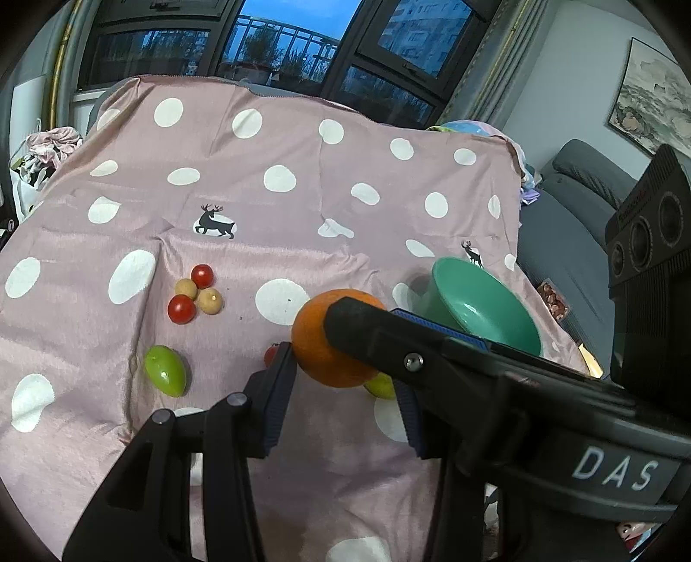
Query: Which object has the greater depth, the surface at (378,89) or the surface at (363,209)?
[A] the surface at (378,89)
[B] the surface at (363,209)
Result: A
Query: Camera distance of the surface at (340,478)?
[A] 16.6 cm
[B] 27.1 cm
[C] 44.1 cm
[D] 10.2 cm
Result: A
Query: What distance separates the surface at (473,113) from the camera?
[A] 169.4 cm
[B] 62.6 cm
[C] 103.0 cm
Result: C
Query: Need depth of the surface at (485,87) from the camera.
[A] 16.6 cm
[B] 51.9 cm
[C] 29.4 cm
[D] 91.7 cm
Result: D
